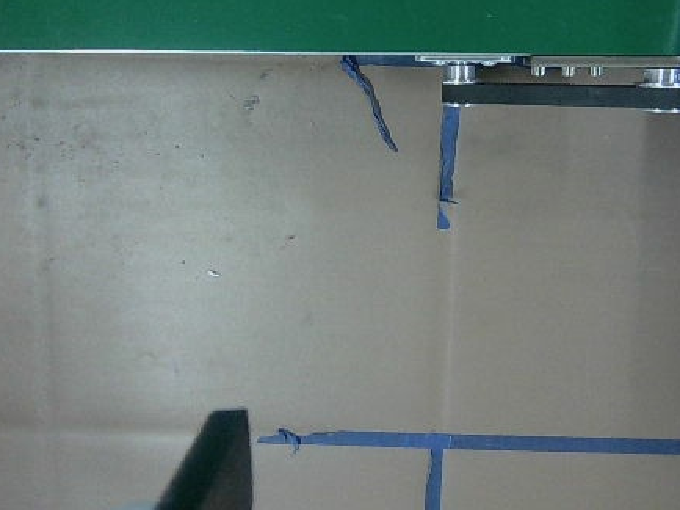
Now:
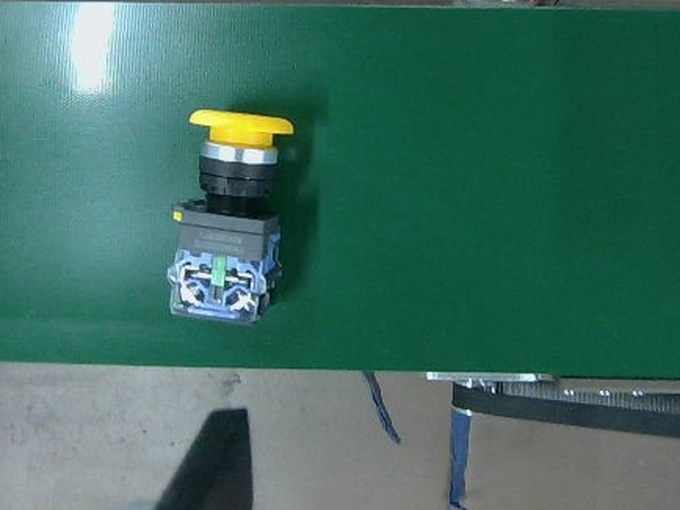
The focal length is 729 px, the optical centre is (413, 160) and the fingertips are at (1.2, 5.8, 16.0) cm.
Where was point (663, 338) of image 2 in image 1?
[620, 21]
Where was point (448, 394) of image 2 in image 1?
[438, 96]
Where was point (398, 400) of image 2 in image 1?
[395, 114]
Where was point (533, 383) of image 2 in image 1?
[511, 64]
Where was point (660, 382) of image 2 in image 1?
[616, 58]
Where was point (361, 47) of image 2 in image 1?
out of view
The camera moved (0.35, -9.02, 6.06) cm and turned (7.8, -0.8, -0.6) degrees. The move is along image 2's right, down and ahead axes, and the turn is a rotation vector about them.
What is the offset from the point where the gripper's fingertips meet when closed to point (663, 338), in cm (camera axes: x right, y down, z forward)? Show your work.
Same point in image 1: (620, 21)
Lens distortion: small
Without the rotation = (620, 21) rotated by (-7.8, 0.8, 0.6) degrees = (629, 124)
Disparity in y = 124 - 338 = -214 px
Pixels from centre = 124 - 160 = -36 px
Depth = (focal length * move down - pixels from centre * move ahead) / disparity = (729 * (-9.02) - (-36) * 6.06) / (-214) = (-6575.58 - (-218.16)) / (-214) = -6357.42 / (-214) = 29.7 cm
Right of the camera = (x - centre x) * depth / focal length = (663 - 413) * 29.7 / 729 = 10.2 cm
Down from the camera = (y - centre y) * depth / focal length = (338 - 160) * 29.7 / 729 = 7.3 cm
From the fingertips = (right, down, depth) - fingertips = (10.2, 7.3, 29.7) - (1.2, 5.8, 16.0) = (9.0, 1.5, 13.7) cm
Between the fingers? no
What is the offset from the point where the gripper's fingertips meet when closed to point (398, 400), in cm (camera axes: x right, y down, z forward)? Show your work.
Same point in image 1: (395, 114)
Lens distortion: small
Without the rotation = (395, 114) rotated by (-7.8, 0.8, 0.6) degrees = (405, 213)
Disparity in y = 213 - 400 = -187 px
Pixels from centre = 213 - 160 = 53 px
Depth = (focal length * move down - pixels from centre * move ahead) / disparity = (729 * (-9.02) - 53 * 6.06) / (-187) = (-6575.58 - 321.18) / (-187) = -6896.76 / (-187) = 36.9 cm
Right of the camera = (x - centre x) * depth / focal length = (398 - 413) * 36.9 / 729 = -0.8 cm
Down from the camera = (y - centre y) * depth / focal length = (400 - 160) * 36.9 / 729 = 12.1 cm
From the fingertips = (right, down, depth) - fingertips = (-0.8, 12.1, 36.9) - (1.2, 5.8, 16.0) = (-2.0, 6.3, 20.9) cm
Between the fingers? no
